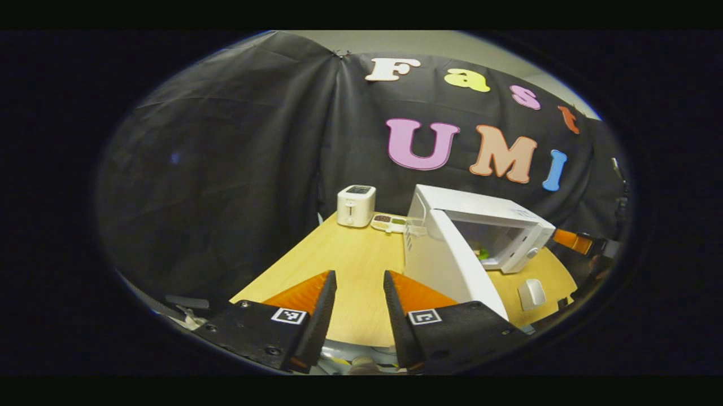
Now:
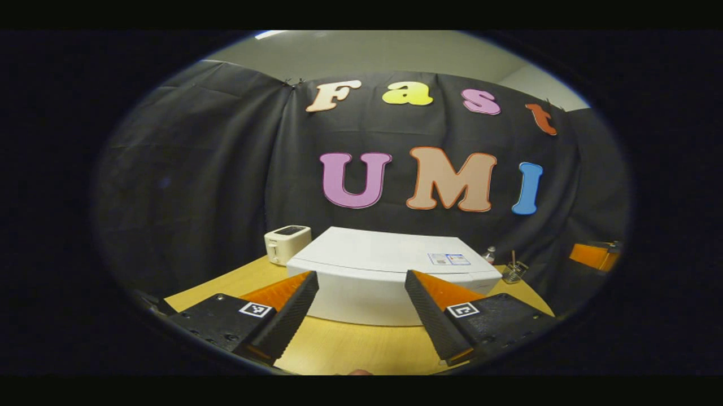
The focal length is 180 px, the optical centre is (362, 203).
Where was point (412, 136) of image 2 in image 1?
[475, 115]
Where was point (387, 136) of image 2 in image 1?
[453, 112]
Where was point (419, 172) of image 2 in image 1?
[483, 144]
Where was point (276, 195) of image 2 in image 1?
[338, 156]
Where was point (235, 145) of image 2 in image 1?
[295, 103]
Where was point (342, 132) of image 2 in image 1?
[409, 100]
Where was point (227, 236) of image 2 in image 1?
[284, 199]
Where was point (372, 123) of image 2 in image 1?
[438, 97]
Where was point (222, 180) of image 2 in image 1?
[282, 139]
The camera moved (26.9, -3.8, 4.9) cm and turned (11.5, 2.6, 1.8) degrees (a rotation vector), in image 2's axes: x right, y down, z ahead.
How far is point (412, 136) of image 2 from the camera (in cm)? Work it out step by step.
Match in image 1: (475, 115)
Lens distortion: too large to triangulate
Depth ~ 68.6 cm
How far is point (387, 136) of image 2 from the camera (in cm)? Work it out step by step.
Match in image 1: (453, 112)
Lens distortion: too large to triangulate
Depth ~ 71.3 cm
